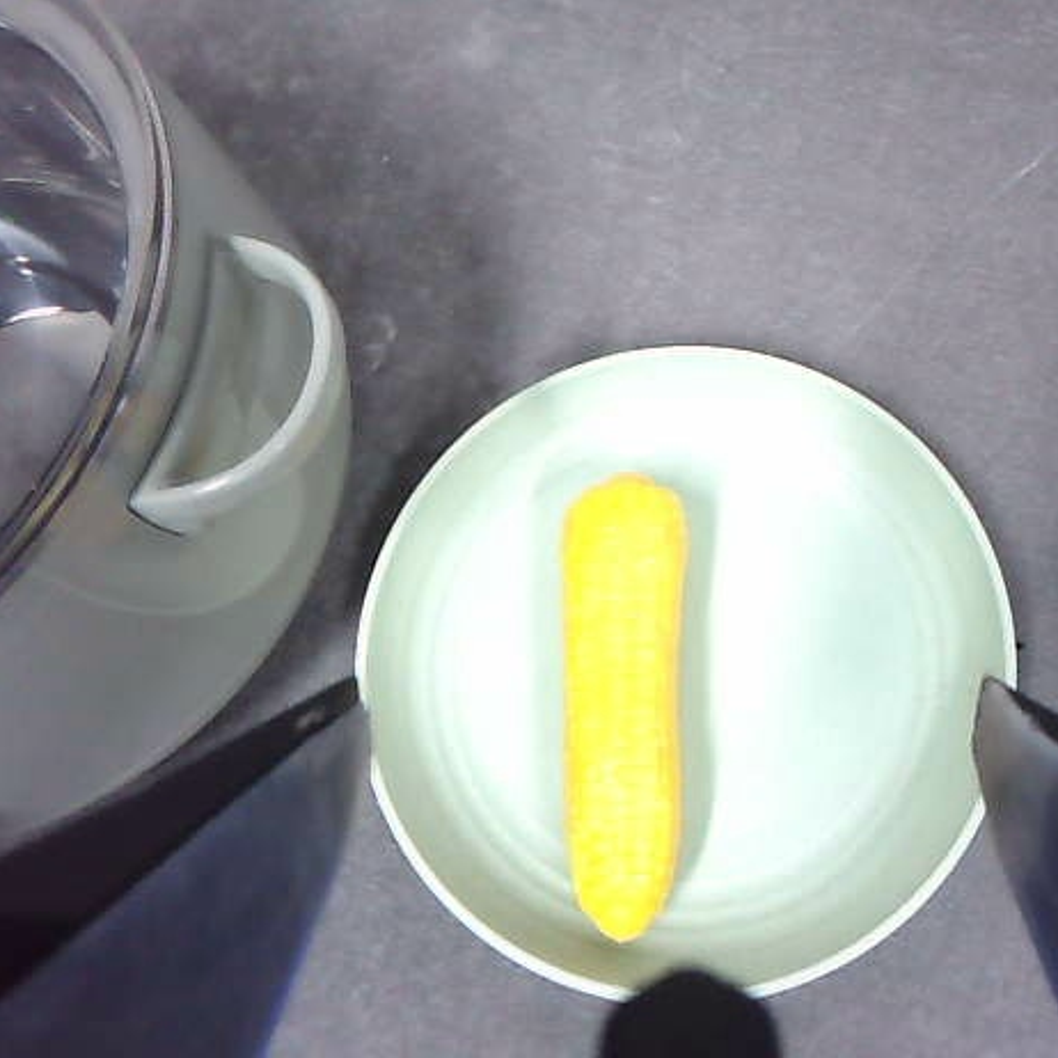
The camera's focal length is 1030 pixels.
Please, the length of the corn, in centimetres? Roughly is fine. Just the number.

14

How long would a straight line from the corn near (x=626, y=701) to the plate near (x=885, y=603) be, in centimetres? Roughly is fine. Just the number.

10

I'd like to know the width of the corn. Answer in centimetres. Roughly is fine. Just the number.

3

